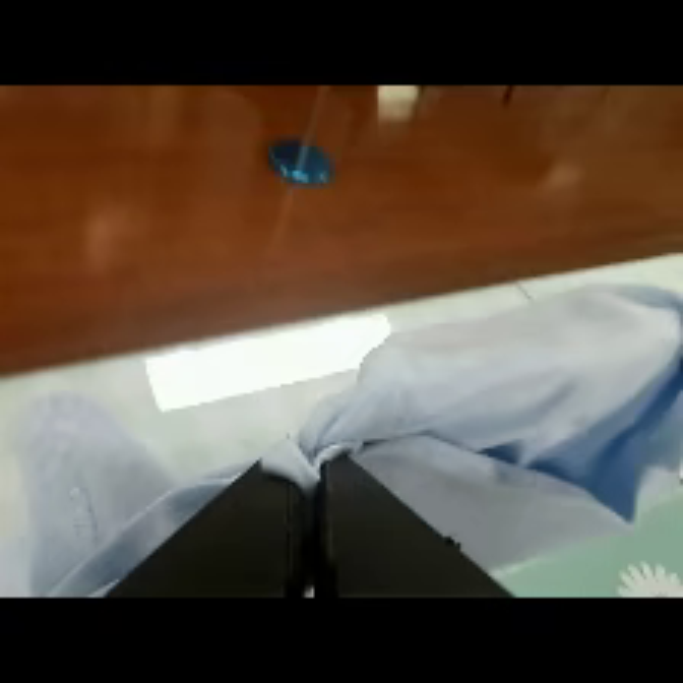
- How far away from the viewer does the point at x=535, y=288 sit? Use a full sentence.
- Looking through the camera, the point at x=535, y=288 is about 115.7 cm away.
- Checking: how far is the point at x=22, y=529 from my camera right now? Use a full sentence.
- The scene depth at the point at x=22, y=529 is 67.2 cm.
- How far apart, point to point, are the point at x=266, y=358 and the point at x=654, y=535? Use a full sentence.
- The 3D distance between the point at x=266, y=358 and the point at x=654, y=535 comes to 52.0 cm.
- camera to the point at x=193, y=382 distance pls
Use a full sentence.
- The depth of the point at x=193, y=382 is 84.9 cm.
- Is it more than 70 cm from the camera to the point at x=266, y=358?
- Yes
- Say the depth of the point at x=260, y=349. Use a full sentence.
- From where the picture was taken, the point at x=260, y=349 is about 91.0 cm away.
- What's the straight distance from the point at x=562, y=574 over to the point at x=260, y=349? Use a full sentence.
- The actual distance between the point at x=562, y=574 and the point at x=260, y=349 is close to 43.6 cm.
